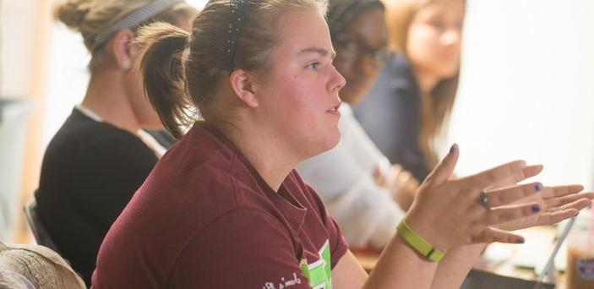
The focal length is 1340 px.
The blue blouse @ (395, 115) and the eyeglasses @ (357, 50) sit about 1.0 metres from each other.
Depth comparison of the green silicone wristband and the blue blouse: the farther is the blue blouse.
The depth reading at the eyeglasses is 2.7 metres.
